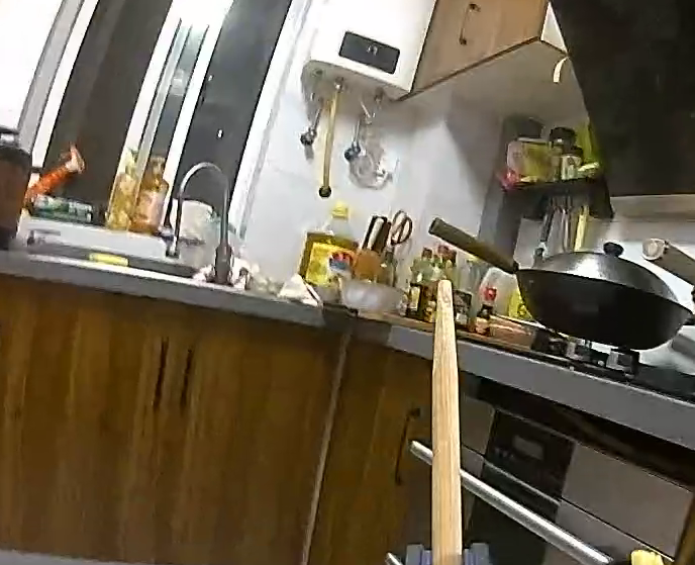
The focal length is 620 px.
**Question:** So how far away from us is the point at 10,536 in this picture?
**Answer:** ~124.3 cm

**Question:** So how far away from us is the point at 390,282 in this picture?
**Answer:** ~188.7 cm

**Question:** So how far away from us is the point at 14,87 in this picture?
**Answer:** ~157.8 cm

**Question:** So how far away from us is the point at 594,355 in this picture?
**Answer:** ~112.1 cm

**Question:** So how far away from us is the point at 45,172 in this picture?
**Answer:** ~185.6 cm

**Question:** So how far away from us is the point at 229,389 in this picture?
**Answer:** ~141.5 cm

